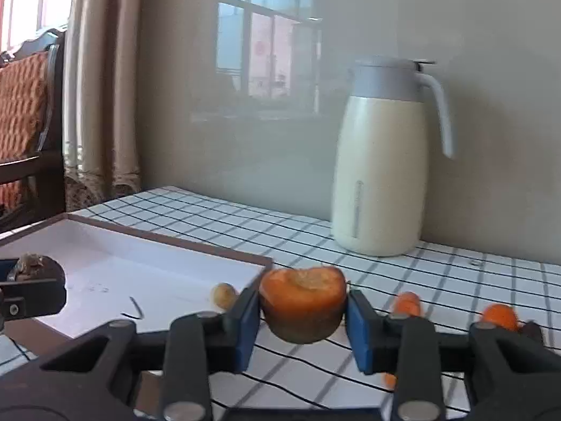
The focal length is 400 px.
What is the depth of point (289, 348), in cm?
35.4
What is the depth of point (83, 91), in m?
0.78
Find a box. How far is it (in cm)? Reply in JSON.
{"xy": [152, 268], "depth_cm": 47.7}
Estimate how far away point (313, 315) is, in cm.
13.2
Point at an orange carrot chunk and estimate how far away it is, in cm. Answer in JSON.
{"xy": [303, 301], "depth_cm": 13.3}
